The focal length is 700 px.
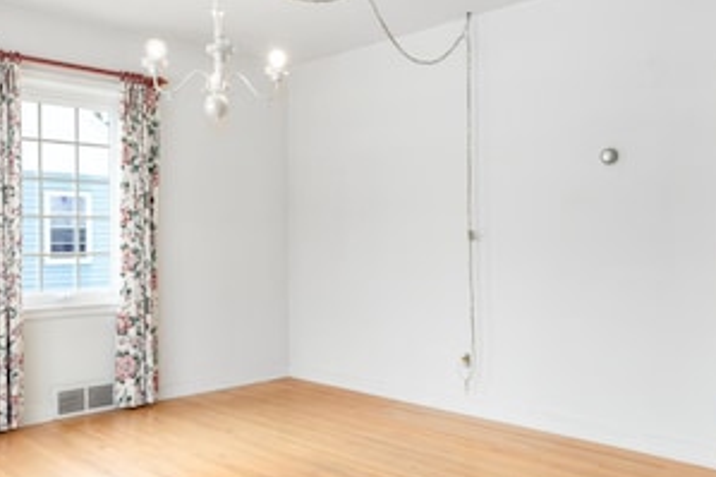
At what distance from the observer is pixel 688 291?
3.84 meters

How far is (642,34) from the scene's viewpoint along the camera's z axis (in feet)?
13.2

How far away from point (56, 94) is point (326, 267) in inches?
97.4

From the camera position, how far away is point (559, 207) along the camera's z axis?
446 cm

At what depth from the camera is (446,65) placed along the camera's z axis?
516 centimetres

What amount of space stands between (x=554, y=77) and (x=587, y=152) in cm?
56

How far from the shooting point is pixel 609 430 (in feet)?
13.7

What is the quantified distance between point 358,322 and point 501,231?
1.64m

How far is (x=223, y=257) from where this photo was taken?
6049 millimetres

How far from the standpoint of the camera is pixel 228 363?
6.06 m

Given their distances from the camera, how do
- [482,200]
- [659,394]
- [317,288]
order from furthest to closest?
[317,288]
[482,200]
[659,394]

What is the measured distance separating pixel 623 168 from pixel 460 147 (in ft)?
4.21

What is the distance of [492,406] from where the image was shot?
4.84 meters

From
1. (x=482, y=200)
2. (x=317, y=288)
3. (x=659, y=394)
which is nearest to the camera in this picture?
(x=659, y=394)

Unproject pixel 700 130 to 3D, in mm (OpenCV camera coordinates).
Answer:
(1930, -604, 3802)

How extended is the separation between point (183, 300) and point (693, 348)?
12.6 ft

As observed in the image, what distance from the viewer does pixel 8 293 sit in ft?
15.7

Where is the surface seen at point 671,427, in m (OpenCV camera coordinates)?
(1.83, 1.10, 3.90)

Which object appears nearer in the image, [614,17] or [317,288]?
[614,17]

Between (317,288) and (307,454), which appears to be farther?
(317,288)

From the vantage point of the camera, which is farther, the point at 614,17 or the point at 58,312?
the point at 58,312

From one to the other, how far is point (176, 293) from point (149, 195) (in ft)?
2.73

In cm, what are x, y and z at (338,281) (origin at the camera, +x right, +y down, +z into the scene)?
(-15, 37, 602)
